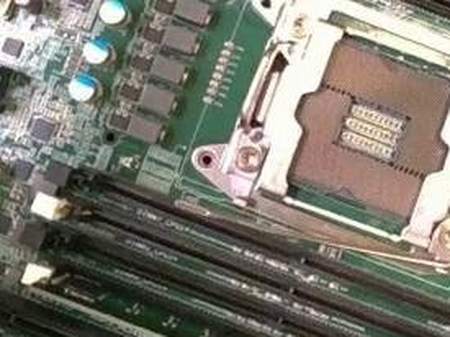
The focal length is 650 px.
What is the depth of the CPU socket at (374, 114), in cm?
21.4
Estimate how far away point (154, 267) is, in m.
0.20
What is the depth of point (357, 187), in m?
0.21
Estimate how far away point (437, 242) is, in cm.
20.6
